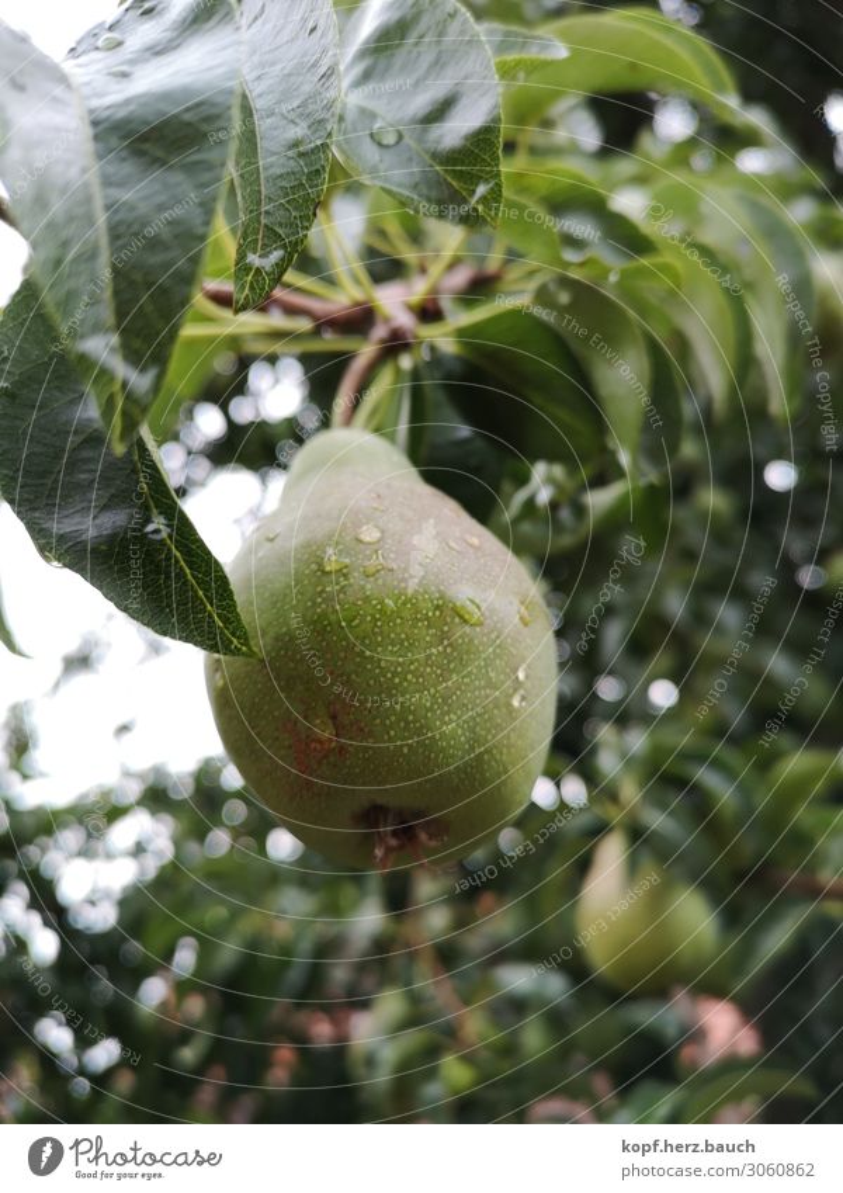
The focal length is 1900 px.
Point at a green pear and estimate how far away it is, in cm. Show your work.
Location: (384, 662)
Edge pixels: (337, 430), (422, 856)
Apparent span = √((422 - 337)² + (856 - 430)²) = 434 px
Actual span ≈ 7.3 cm
Distance from the camera = focal length · actual span / apparent span = 1900 · 7.3 / 434 = 32.0 cm
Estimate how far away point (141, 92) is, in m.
0.269
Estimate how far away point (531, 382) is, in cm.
40.3
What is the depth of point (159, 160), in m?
0.263
